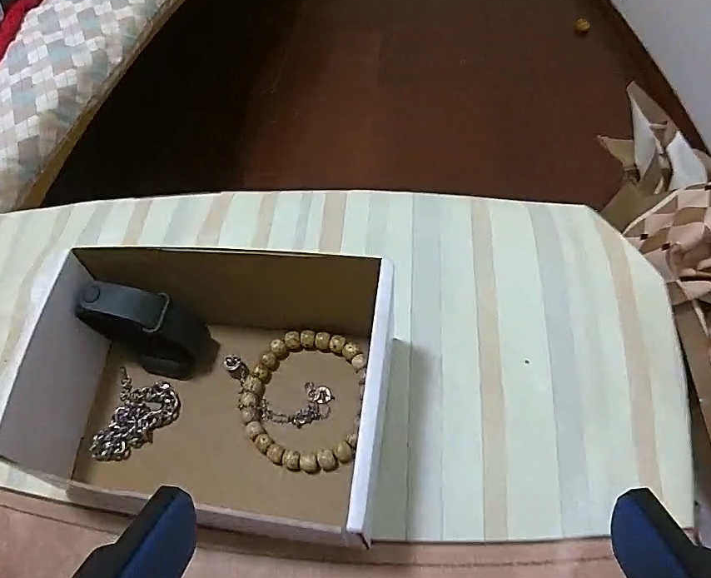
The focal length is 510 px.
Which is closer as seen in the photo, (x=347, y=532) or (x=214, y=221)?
(x=347, y=532)

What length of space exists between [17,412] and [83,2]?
0.674 meters

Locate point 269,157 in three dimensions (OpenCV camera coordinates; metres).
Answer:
(-0.183, -0.277, 1.050)

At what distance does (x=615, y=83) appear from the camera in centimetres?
118.2

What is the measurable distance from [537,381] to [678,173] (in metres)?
0.616

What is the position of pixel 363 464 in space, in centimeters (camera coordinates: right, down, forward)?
(0.2, 6.2, 17.6)

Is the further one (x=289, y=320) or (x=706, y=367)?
(x=706, y=367)

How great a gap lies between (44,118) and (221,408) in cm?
44.9

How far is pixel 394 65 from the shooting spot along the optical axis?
123.5 cm

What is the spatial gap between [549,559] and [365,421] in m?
0.121

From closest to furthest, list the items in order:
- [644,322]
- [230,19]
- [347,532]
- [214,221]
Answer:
[347,532] → [644,322] → [214,221] → [230,19]

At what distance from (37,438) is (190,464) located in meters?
0.085

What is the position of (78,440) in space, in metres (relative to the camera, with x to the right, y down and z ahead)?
(-0.162, 0.082, 0.257)

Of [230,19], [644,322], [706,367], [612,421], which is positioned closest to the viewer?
[612,421]

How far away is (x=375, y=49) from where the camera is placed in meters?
1.286

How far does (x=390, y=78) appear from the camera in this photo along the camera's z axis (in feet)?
3.922

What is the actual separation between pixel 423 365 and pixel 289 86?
109.7 centimetres

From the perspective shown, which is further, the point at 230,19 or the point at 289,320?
the point at 230,19

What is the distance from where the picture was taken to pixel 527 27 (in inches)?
53.55

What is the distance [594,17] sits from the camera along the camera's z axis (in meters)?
1.422

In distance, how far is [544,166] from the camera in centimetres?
99.6

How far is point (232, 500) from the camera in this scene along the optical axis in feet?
0.780

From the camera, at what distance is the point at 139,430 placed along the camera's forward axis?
26.0 centimetres
